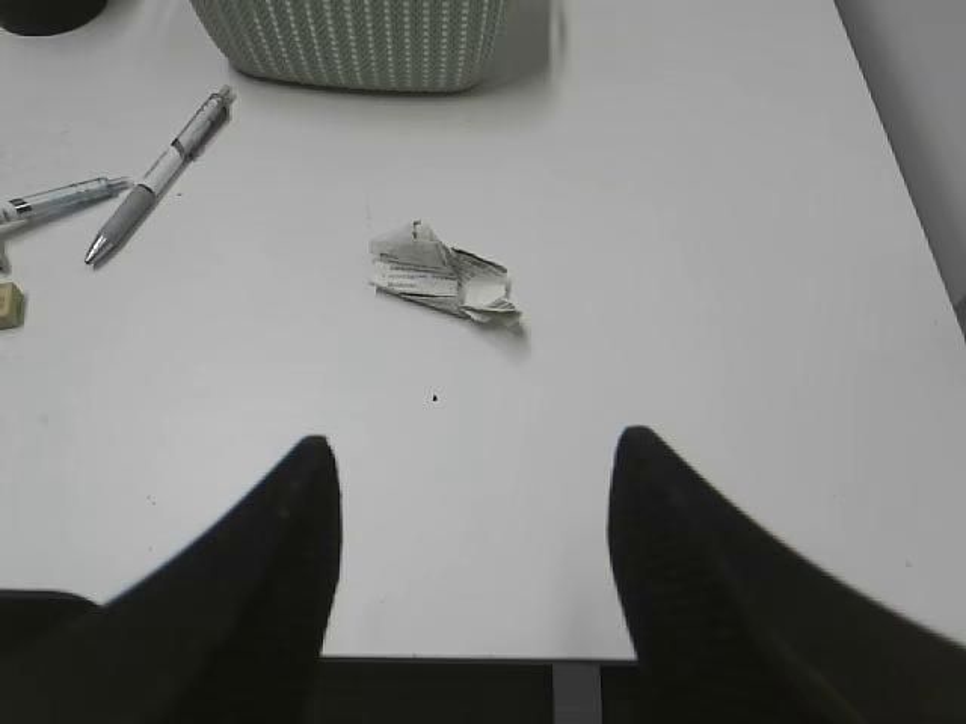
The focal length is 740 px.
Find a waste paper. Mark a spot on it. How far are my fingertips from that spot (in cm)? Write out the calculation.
Where the fingertips would meet: pixel (478, 488), depth ≈ 12.1 cm
Waste paper: pixel (443, 276), depth ≈ 38.6 cm
Ahead = object depth − fingertip depth = 38.6 − 12.1 = 26.5 cm
Right of the fingertips ≈ -2.1 cm
Down from the fingertips ≈ -5.5 cm
Straight-line distance = √(ahead² + right² + down²) = √(26.5² + (-2.1)² + (-5.5)²) = 27.1 cm
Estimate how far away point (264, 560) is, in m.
0.082
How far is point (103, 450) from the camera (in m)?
0.344
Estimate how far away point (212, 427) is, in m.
0.351
